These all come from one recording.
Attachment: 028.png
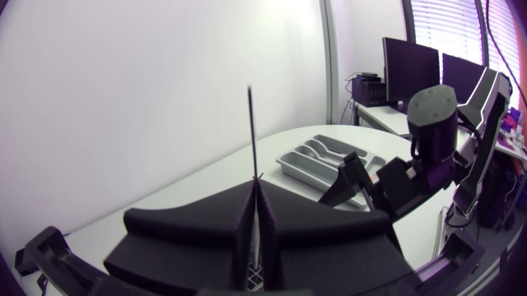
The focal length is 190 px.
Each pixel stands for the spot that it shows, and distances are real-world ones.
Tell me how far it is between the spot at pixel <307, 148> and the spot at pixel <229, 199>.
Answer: 69.6cm
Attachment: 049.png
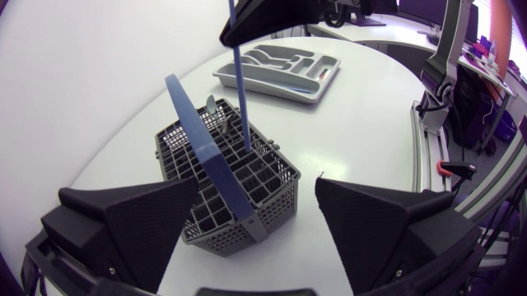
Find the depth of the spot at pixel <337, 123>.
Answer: 40.4cm
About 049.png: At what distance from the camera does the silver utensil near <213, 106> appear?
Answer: 31.1cm
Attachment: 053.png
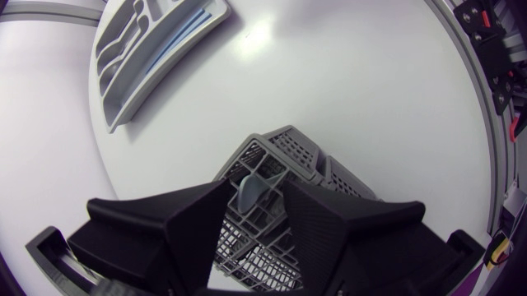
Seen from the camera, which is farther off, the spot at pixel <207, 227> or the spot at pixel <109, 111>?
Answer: The spot at pixel <109, 111>
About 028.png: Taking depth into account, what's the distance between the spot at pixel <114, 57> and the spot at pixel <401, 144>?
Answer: 125.3cm
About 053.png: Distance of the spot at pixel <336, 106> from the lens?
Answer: 21.0cm
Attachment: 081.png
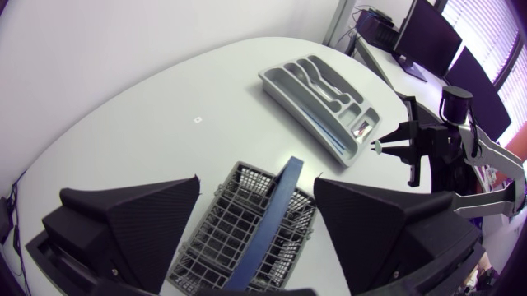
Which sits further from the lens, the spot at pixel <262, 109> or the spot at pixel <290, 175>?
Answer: The spot at pixel <262, 109>
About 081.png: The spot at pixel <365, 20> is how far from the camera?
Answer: 95.1cm
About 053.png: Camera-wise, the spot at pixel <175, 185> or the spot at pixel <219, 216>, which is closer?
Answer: The spot at pixel <219, 216>
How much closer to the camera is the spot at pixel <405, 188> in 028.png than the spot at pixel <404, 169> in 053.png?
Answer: 7.3cm
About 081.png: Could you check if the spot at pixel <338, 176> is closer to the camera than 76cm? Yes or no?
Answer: Yes
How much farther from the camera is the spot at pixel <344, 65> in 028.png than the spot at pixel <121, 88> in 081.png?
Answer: 110.0cm
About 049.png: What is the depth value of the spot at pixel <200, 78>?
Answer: 72.1cm
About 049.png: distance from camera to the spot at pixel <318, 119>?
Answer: 42.6cm
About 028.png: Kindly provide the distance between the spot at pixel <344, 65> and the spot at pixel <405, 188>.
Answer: 180.4cm
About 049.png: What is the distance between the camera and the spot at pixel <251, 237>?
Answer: 23.4cm
